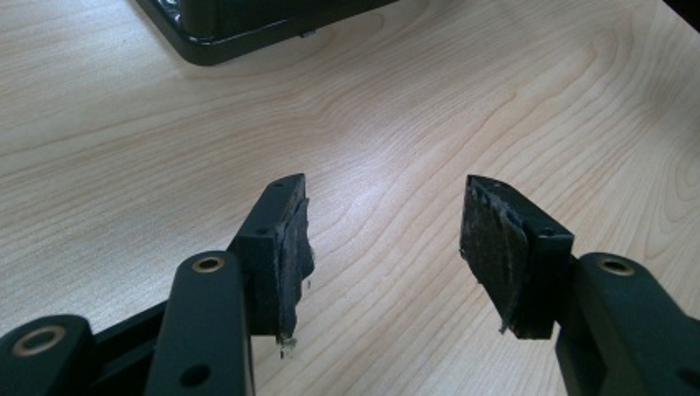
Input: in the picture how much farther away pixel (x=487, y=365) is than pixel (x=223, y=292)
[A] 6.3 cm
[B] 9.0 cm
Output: [B]
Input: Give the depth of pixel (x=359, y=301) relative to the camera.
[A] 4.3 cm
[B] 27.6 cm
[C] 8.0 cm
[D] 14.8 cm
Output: [D]
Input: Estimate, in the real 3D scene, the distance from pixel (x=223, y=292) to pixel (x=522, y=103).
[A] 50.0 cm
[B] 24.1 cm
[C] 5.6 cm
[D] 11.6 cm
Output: [B]
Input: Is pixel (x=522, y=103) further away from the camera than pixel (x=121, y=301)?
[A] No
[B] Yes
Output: [B]
